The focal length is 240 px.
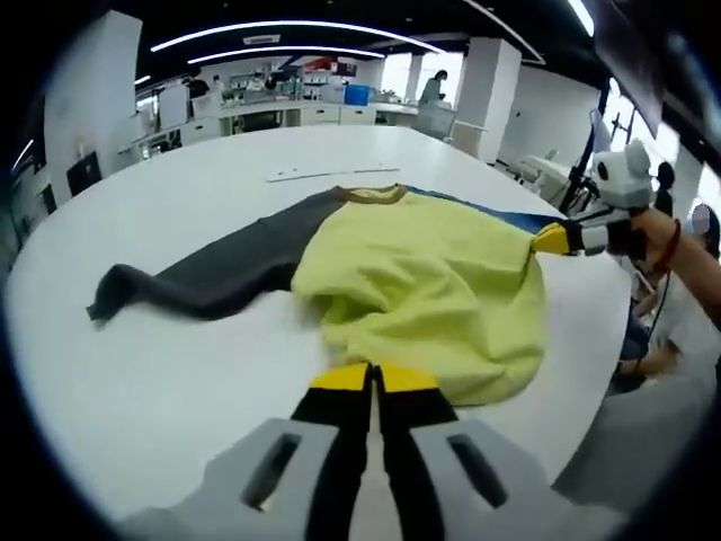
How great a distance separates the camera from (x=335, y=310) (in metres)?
0.20

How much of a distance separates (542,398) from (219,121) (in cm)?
246.6

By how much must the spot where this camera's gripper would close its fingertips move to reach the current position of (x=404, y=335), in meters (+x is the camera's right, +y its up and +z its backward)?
(0.028, -0.001, -0.043)

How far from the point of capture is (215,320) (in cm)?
18.0

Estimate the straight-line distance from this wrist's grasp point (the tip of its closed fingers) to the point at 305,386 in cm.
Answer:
6.7

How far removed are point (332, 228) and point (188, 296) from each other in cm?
19.0

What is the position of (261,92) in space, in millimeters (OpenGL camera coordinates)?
(-1670, 2635, -2649)

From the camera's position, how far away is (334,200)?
352mm

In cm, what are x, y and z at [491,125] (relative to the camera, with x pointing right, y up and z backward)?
(219.6, 252.2, -335.6)

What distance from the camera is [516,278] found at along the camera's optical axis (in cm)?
21.1

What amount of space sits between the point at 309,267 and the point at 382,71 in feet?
22.43

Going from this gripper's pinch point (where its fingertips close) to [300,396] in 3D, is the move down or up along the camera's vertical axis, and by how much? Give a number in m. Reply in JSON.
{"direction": "down", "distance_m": 0.044}

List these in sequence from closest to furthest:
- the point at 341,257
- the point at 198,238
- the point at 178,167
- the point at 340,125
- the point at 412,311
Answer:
the point at 412,311 → the point at 341,257 → the point at 198,238 → the point at 178,167 → the point at 340,125

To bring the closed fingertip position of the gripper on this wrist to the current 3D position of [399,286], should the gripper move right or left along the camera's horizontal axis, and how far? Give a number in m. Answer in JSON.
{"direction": "right", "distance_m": 0.026}

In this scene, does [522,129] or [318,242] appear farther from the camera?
[522,129]

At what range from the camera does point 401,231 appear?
301 millimetres

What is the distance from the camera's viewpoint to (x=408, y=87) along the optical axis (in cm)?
488.8

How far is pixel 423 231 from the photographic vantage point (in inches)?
11.73

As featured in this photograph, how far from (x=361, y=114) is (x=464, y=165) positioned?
1.93 meters

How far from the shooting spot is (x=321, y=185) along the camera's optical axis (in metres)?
0.41

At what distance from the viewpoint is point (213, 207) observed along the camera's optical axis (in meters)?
0.32

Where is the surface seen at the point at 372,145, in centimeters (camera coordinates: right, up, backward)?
(0.5, 36.5, -66.7)

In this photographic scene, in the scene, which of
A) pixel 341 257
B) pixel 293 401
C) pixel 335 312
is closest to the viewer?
pixel 293 401

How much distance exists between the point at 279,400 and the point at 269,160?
20.76 inches

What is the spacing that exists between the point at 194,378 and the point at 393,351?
0.531 ft

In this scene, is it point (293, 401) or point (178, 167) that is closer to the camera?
point (293, 401)

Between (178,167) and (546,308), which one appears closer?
(546,308)
